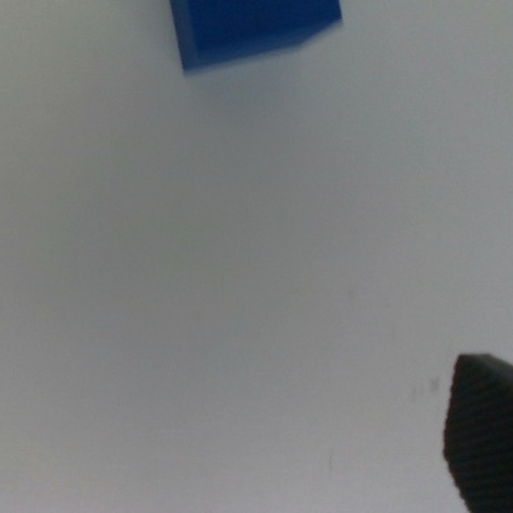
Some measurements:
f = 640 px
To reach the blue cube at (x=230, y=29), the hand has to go right.
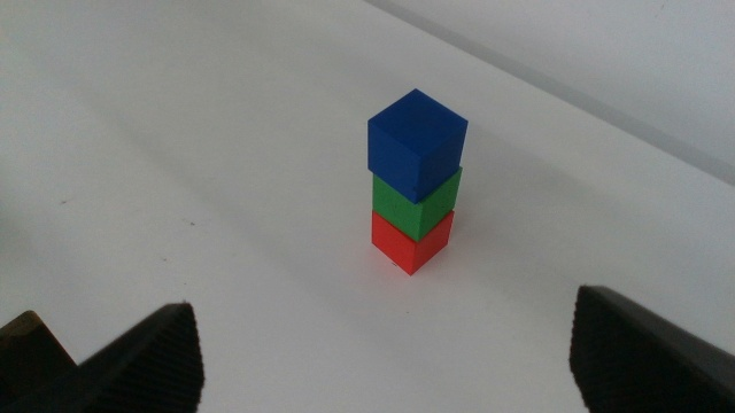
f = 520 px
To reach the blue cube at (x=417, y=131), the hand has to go right.
